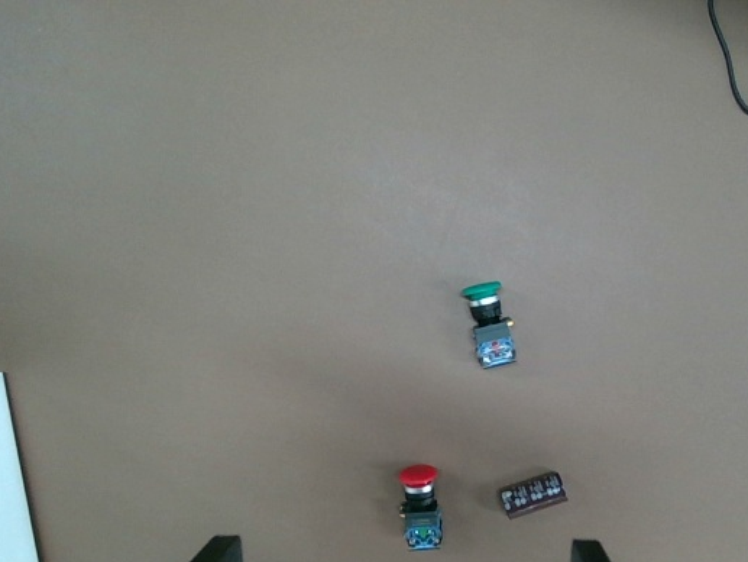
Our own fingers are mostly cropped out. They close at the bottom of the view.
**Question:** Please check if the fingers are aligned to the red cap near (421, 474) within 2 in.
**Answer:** no

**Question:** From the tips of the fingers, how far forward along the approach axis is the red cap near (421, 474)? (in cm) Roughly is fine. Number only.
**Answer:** 37

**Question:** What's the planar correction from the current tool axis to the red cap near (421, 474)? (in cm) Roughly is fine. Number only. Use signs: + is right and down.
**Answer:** -1, 11

